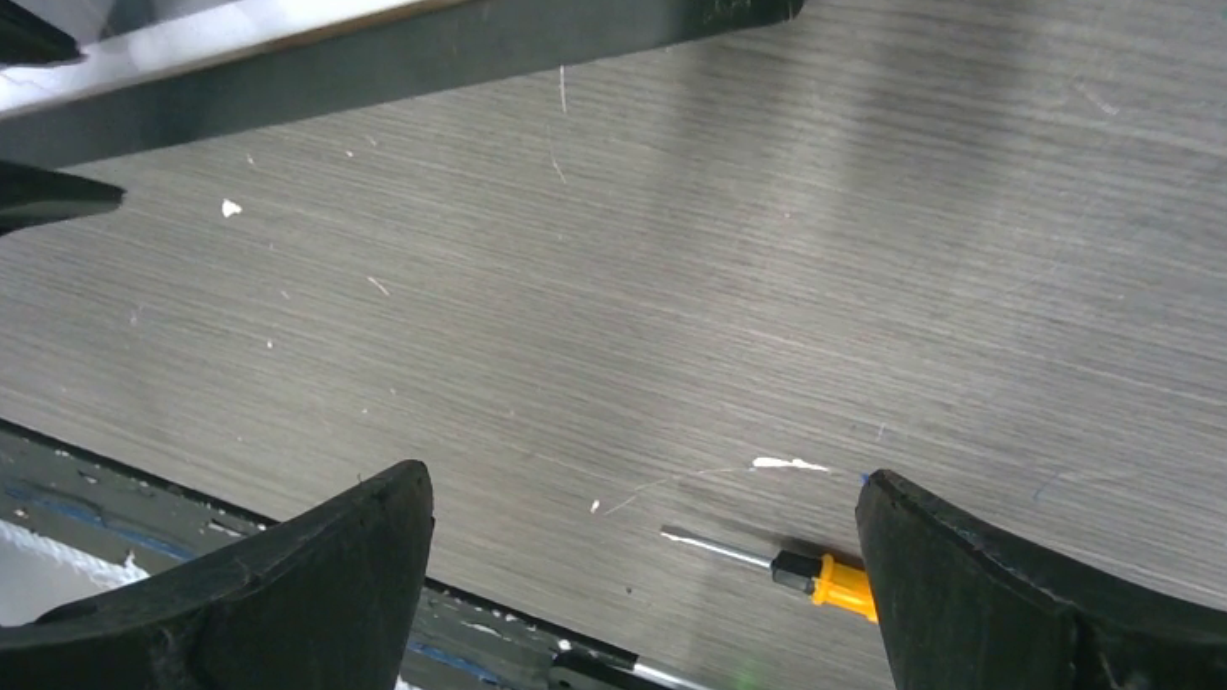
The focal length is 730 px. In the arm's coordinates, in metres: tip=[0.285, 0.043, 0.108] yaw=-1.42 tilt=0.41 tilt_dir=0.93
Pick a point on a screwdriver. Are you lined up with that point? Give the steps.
Screwdriver: at (822, 578)
Spot straight below the gripper: (741, 283)
Offset right in the picture ≈ 0.040 m
Offset up in the picture ≈ -0.111 m
Picture right, in the arm's axes = (cos(yaw), sin(yaw)) = (cos(-1.42), sin(-1.42)) = (0.150, -0.989)
Picture up, in the arm's axes = (-sin(yaw), cos(yaw)) = (0.989, 0.150)
Move = offset right × picture right + offset up × picture up = 0.040 × (0.150, -0.989) + (-0.111) × (0.989, 0.150) = (-0.104, -0.056) m
Goal = tip + move = (0.285, 0.043) + (-0.104, -0.056) = (0.181, -0.013) m
Distance to move = √((-0.104)² + (-0.056)²) = 0.118 m
Lined up (within 0.02 m)? 0.118 ≥ 0.02, so no
